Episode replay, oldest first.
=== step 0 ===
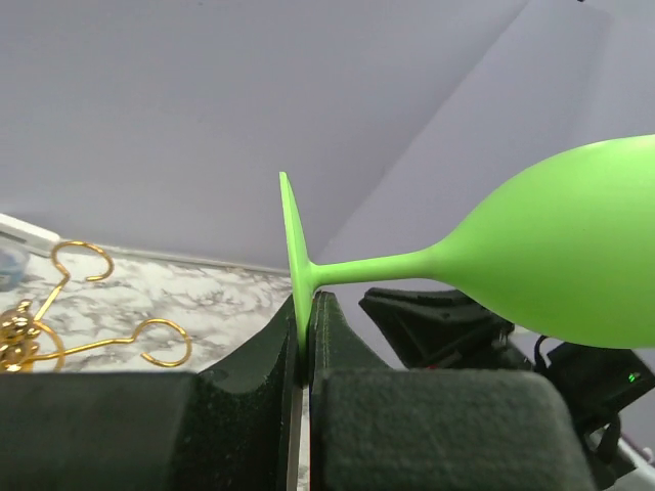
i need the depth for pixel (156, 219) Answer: 83.1 cm.
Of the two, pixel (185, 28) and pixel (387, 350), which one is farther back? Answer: Pixel (387, 350).
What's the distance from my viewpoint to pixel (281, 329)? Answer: 10.4 cm.
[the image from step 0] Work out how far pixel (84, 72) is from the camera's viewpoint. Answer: 58.3 cm.
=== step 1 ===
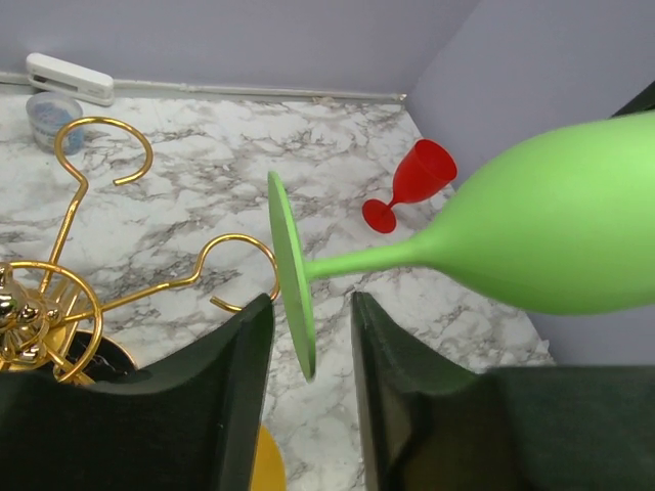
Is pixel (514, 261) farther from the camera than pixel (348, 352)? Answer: Nope.
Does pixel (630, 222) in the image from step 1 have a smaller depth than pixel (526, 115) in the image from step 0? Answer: Yep.
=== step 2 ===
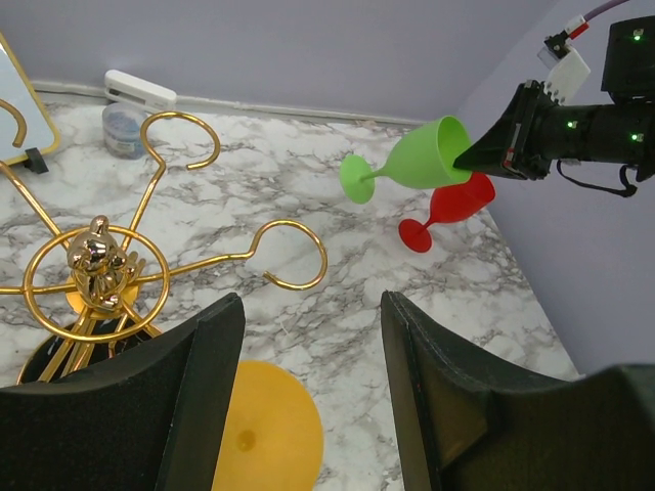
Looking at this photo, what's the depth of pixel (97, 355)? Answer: 42.1 cm.
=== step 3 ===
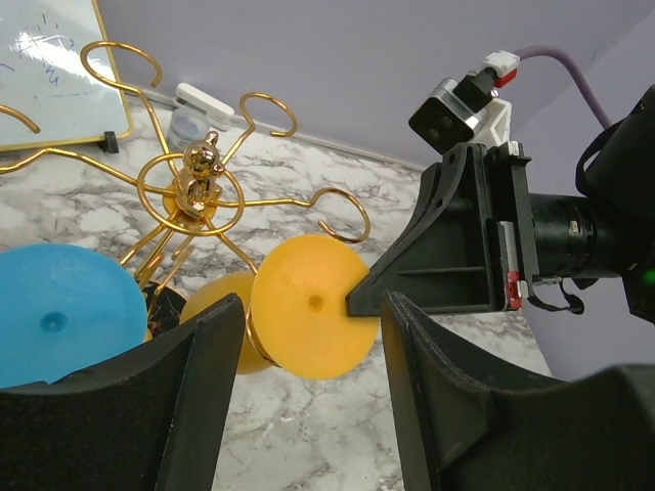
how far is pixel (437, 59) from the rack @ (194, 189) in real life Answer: 67.7 cm.
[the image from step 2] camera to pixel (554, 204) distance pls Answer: 82.0 cm.
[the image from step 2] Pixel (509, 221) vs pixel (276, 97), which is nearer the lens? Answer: Pixel (276, 97).
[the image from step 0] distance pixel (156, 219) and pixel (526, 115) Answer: 83.3 cm.
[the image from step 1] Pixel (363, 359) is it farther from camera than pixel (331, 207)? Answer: Nope.
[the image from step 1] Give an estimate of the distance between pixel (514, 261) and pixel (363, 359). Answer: 6.8 cm.
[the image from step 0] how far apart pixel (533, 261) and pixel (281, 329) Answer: 8.4 cm.
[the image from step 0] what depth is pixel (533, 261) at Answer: 12.9 cm.
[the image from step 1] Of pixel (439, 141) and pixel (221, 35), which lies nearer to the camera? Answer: Pixel (221, 35).
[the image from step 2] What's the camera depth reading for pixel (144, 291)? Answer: 50.0 cm.
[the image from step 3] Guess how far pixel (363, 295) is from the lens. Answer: 21.4 cm.
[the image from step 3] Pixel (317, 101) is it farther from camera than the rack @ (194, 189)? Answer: Yep.
